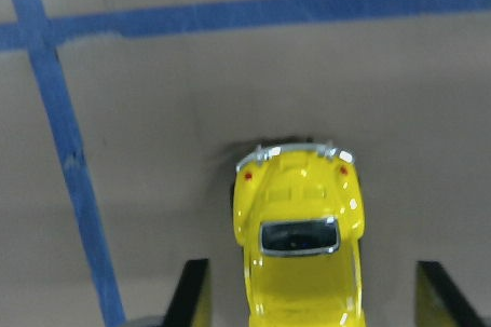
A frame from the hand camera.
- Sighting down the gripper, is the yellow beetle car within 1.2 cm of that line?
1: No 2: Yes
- 1
